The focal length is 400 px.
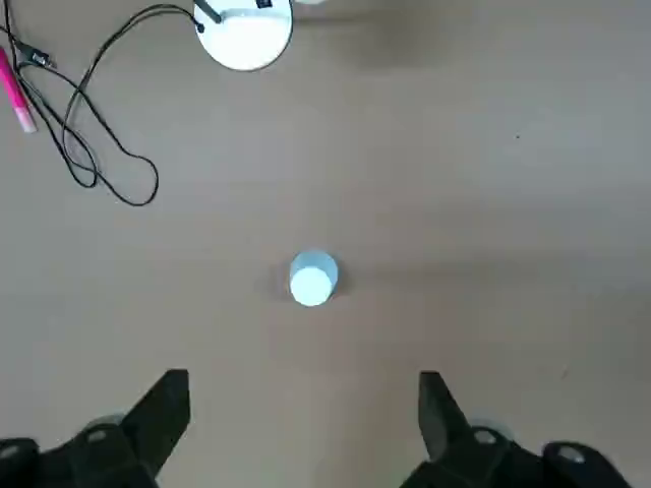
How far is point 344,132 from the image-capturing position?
1.954ft

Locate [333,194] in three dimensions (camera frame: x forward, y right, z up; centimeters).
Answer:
(61.2, 0.9, 8.5)

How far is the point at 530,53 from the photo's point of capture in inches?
22.43

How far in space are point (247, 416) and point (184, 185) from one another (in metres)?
0.404

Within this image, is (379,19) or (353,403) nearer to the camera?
(379,19)

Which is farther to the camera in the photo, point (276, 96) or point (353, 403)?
point (353, 403)

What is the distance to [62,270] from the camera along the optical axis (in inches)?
25.33

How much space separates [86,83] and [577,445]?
71.9 centimetres

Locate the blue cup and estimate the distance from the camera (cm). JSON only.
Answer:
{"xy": [311, 280], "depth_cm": 54.9}

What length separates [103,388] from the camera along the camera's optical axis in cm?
67.8

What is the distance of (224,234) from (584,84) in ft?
1.924

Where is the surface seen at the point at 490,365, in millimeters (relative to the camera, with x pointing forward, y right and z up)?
(654, 272, -193)

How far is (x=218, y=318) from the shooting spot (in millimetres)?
651

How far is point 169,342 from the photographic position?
2.166 feet

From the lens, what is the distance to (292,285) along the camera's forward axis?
1.809 ft

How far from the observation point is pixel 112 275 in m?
0.642

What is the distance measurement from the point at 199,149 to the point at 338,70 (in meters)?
0.240
